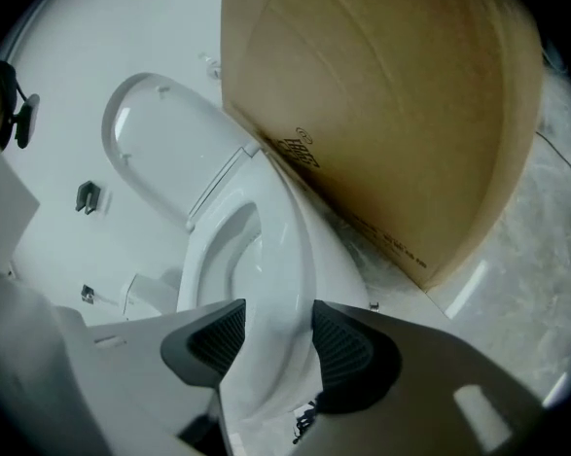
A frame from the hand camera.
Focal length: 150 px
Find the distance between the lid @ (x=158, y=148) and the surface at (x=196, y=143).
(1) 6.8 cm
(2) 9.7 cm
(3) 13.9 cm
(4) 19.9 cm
(3) 13.9 cm
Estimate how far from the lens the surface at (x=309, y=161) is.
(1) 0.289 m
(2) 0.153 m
(1) 0.289 m
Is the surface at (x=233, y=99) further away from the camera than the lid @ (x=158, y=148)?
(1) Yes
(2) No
(2) No
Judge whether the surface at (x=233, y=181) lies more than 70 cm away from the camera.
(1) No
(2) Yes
(1) No
